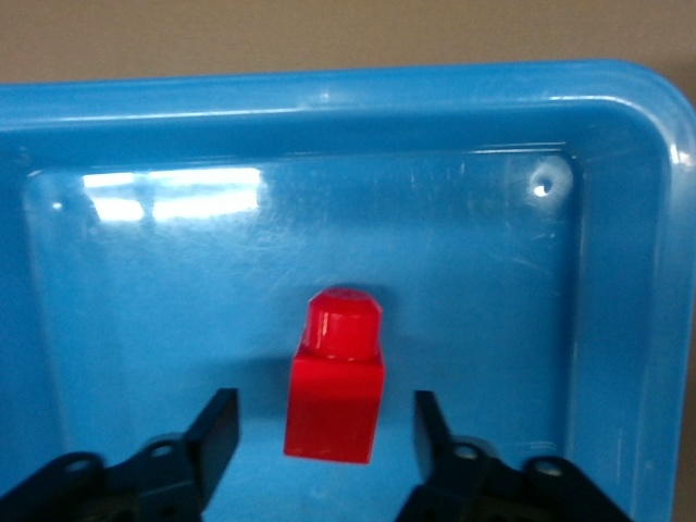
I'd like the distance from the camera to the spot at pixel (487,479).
104 millimetres.
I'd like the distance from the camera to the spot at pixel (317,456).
147 millimetres.
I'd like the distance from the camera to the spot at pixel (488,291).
167 millimetres.
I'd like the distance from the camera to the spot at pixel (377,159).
157 millimetres.
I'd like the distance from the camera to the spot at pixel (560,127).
140 millimetres.
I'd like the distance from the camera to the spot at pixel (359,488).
183 millimetres.
